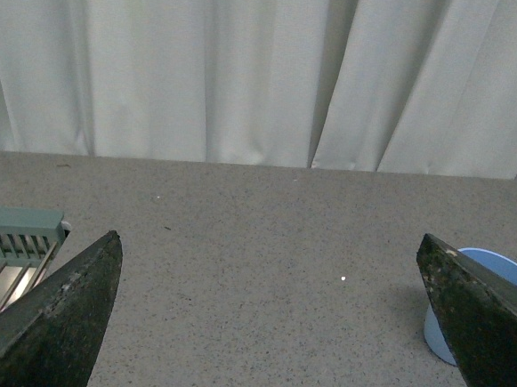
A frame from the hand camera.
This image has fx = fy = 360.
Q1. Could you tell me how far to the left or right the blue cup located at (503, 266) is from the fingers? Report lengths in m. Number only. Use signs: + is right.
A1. 0.257

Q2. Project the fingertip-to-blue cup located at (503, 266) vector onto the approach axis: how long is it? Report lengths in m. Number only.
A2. 0.180

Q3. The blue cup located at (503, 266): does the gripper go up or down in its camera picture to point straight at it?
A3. down

